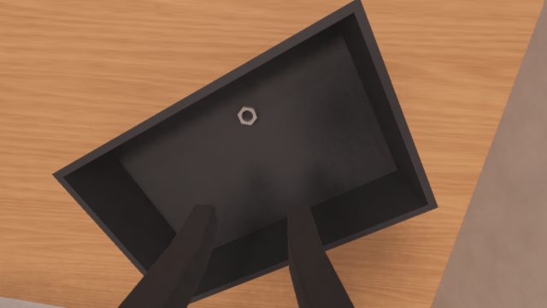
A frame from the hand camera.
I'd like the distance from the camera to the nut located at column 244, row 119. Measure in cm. That's 16.0 centimetres.
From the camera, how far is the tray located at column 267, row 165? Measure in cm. Depth: 17.4 centimetres.
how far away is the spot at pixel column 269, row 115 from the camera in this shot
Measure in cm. The spot at pixel column 269, row 115 sits about 16.2 centimetres away.
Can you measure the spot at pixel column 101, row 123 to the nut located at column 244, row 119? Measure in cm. Around 8.9 centimetres.
